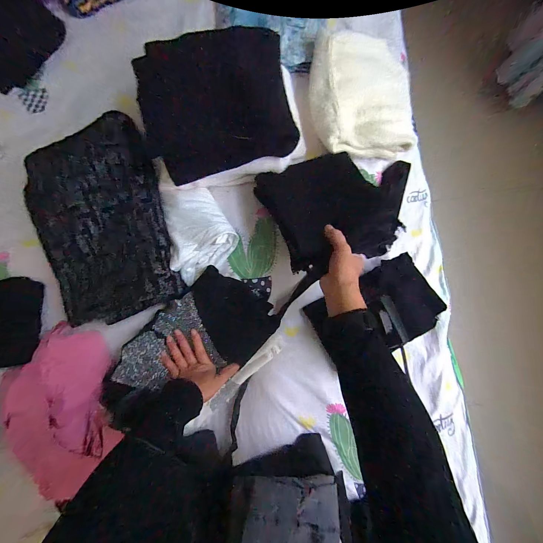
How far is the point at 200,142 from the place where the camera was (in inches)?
19.42

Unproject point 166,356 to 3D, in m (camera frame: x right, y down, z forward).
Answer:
(-0.213, 0.174, 0.532)

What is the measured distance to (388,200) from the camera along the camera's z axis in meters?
0.58

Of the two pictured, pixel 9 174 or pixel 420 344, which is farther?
pixel 9 174

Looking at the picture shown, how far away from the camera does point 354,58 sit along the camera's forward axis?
535 millimetres

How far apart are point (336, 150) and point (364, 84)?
15.4 cm

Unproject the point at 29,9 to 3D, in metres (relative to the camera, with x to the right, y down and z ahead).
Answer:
(-0.562, -0.610, 0.608)

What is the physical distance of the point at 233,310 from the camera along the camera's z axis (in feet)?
1.73

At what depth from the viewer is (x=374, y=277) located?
0.51 meters

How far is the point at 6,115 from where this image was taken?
2.098 feet

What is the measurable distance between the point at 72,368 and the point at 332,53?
80.0cm

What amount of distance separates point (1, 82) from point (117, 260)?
1.854ft

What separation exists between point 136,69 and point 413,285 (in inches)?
25.54

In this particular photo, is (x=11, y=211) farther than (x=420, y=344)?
Yes

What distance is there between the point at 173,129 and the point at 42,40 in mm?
484

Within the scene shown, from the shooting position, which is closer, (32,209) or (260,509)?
(260,509)

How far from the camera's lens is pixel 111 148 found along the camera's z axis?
0.53m

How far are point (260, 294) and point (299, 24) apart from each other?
58.9cm

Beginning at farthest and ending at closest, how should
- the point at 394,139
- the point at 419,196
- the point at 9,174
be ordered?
the point at 9,174
the point at 419,196
the point at 394,139

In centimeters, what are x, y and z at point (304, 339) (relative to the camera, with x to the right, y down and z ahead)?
(6.8, 14.0, 54.2)

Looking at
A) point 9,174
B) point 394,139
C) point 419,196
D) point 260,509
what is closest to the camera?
point 260,509

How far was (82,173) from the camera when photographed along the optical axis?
1.743ft

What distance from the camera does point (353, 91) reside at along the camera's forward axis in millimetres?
539
